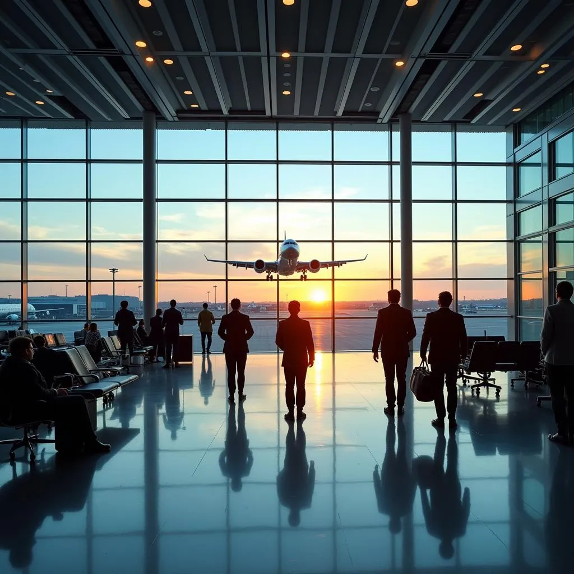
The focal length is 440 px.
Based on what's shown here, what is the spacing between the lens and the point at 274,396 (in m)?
7.00

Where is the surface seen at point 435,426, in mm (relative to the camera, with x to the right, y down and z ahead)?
(1763, 1650, 5160)

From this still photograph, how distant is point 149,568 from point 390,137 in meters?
14.8

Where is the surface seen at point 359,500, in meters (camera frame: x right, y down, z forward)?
(0.53, 1.55, 3.16)

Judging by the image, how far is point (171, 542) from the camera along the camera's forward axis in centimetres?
258

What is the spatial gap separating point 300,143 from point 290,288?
15.9 feet

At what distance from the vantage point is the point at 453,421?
202 inches

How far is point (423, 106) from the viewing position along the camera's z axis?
13.5 metres

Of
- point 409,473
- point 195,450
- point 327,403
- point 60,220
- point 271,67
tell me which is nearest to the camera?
point 409,473

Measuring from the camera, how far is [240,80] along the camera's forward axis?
12.1 metres

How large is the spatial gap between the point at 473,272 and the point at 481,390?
7953 millimetres

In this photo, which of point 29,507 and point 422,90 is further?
point 422,90

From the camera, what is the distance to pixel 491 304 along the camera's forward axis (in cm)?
1560

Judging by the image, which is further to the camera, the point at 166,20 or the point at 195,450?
the point at 166,20

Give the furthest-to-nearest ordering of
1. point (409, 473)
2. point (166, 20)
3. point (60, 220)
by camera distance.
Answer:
point (60, 220), point (166, 20), point (409, 473)

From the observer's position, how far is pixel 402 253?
46.3 feet

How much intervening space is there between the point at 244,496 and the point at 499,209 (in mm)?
14842

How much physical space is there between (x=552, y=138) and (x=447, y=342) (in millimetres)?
10950

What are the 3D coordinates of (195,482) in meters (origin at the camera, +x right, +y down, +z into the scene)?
(-0.74, 1.58, 3.52)

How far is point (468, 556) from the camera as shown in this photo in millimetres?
2430

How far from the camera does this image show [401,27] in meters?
9.45

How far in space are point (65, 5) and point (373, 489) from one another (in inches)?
389

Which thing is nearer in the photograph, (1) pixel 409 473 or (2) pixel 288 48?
(1) pixel 409 473
